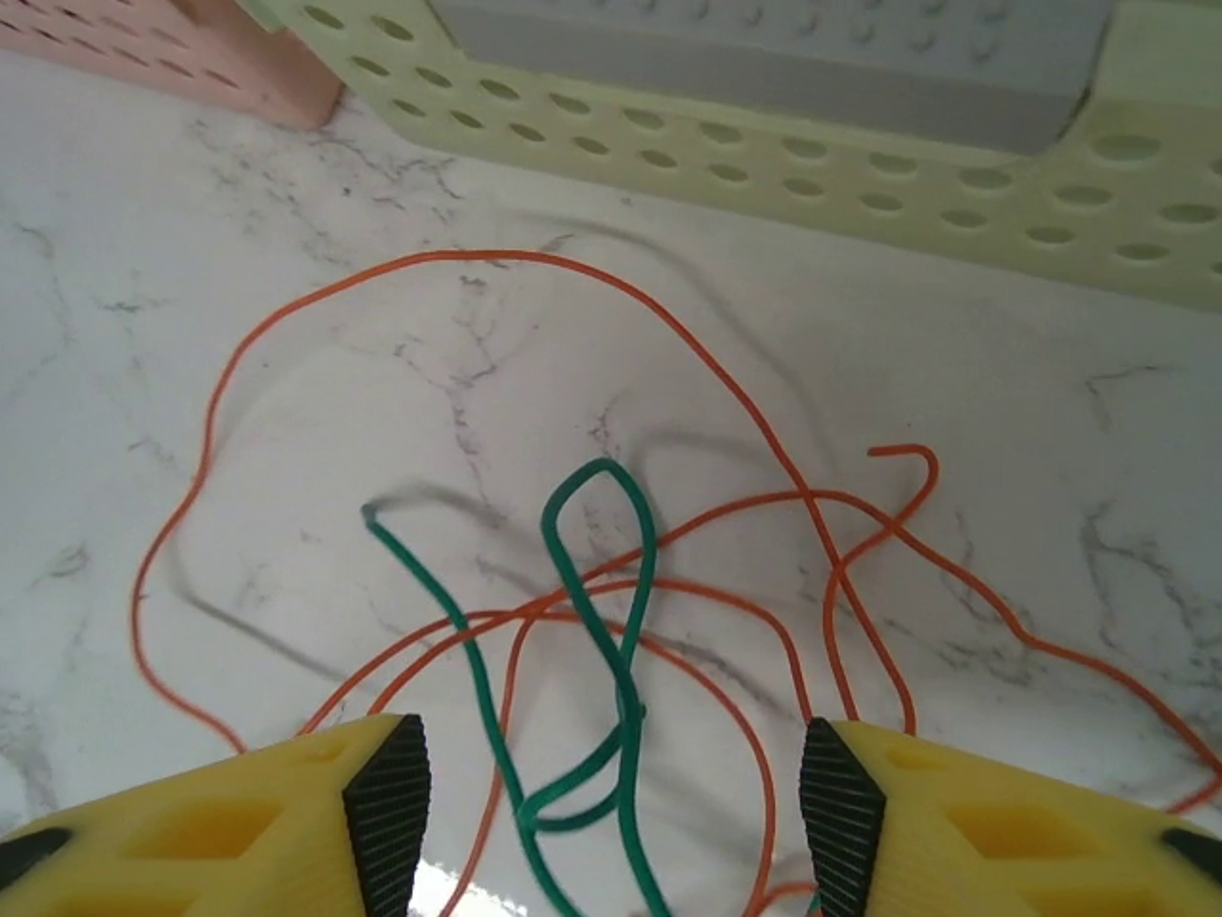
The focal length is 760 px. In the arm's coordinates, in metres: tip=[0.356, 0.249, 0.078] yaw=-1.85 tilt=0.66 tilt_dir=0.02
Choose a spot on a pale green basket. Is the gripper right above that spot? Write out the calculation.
Pale green basket: pixel (1114, 211)
Spot straight below the gripper: (689, 688)
Offset right in the picture ≈ 0.073 m
Offset up in the picture ≈ 0.077 m
Picture right, in the arm's axes = (cos(yaw), sin(yaw)) = (cos(-1.85), sin(-1.85)) = (-0.276, -0.961)
Picture up, in the arm's axes = (-sin(yaw), cos(yaw)) = (0.961, -0.276)
Move = offset right × picture right + offset up × picture up = 0.073 × (-0.276, -0.961) + 0.077 × (0.961, -0.276) = (0.054, -0.091) m
Target = tip + move = (0.356, 0.249) + (0.054, -0.091) = (0.410, 0.158) m
Length of the move = √(0.054² + (-0.091)²) = 0.106 m
Lined up (within 0.02 m)? 0.106 ≥ 0.02, so no
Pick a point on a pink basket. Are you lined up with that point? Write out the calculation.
Pink basket: pixel (197, 48)
Spot straight below the gripper: (689, 688)
Offset right in the picture ≈ -0.101 m
Offset up in the picture ≈ 0.137 m
Picture right, in the arm's axes = (cos(yaw), sin(yaw)) = (cos(-1.85), sin(-1.85)) = (-0.276, -0.961)
Picture up, in the arm's axes = (-sin(yaw), cos(yaw)) = (0.961, -0.276)
Move = offset right × picture right + offset up × picture up = -0.101 × (-0.276, -0.961) + 0.137 × (0.961, -0.276) = (0.160, 0.059) m
Target = tip + move = (0.356, 0.249) + (0.160, 0.059) = (0.516, 0.308) m
Length of the move = √(0.160² + 0.059²) = 0.171 m
Lined up (within 0.02 m)? 0.171 ≥ 0.02, so no
